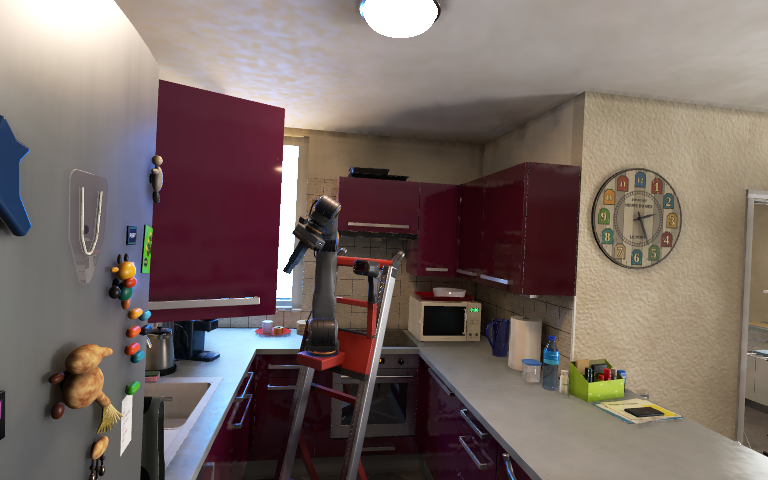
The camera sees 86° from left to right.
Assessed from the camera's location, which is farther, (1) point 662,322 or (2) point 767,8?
(1) point 662,322

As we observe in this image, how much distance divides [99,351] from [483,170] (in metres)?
3.389

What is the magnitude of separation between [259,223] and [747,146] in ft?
9.326

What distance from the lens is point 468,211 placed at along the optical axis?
297.2 centimetres

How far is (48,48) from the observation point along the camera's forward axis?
1.405 ft

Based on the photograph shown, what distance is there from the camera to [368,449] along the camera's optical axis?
280.5cm

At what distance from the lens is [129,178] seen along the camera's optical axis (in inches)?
25.12

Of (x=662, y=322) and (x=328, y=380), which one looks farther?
(x=328, y=380)

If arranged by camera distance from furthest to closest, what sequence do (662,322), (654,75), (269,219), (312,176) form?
1. (312,176)
2. (662,322)
3. (654,75)
4. (269,219)

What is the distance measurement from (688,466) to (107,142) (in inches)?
76.40

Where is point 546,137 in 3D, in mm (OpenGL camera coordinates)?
(1036, 654, -2613)

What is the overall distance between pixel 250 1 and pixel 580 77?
1.596 metres

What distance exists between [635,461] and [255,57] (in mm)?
2351

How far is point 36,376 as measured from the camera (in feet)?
1.421

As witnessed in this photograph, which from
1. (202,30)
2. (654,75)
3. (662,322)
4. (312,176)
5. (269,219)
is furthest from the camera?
(312,176)

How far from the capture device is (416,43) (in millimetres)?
1804

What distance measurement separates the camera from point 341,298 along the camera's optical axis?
2.151 m

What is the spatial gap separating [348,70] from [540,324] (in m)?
1.812

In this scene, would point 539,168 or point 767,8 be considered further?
point 539,168

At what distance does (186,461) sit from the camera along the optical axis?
1332 millimetres

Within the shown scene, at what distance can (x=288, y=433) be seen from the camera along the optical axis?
199.8cm

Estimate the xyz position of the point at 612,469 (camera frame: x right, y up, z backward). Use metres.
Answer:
(0.783, -0.786, -1.403)

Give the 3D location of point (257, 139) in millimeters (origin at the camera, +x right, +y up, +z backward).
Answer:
(-412, 327, -1335)
